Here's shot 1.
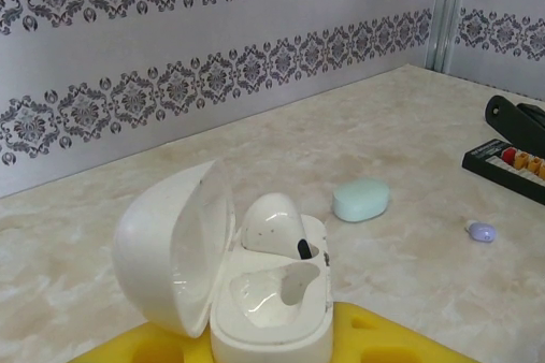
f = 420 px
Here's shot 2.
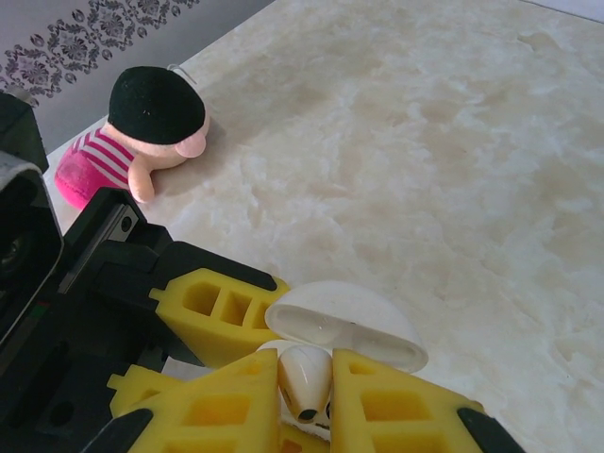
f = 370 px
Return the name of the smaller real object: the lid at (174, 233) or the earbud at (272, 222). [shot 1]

the earbud

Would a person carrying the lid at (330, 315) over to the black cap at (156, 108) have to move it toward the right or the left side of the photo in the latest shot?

left

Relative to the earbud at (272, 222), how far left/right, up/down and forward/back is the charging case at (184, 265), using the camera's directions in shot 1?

left: 14 mm, then down: 4 mm, then back: 20 mm

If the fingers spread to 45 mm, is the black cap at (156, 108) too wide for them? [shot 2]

yes

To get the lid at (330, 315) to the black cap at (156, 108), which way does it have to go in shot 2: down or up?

up

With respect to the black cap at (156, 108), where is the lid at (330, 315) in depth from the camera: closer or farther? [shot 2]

closer

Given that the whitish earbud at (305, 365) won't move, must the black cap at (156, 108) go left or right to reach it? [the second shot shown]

right

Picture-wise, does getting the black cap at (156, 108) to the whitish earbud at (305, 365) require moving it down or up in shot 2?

down

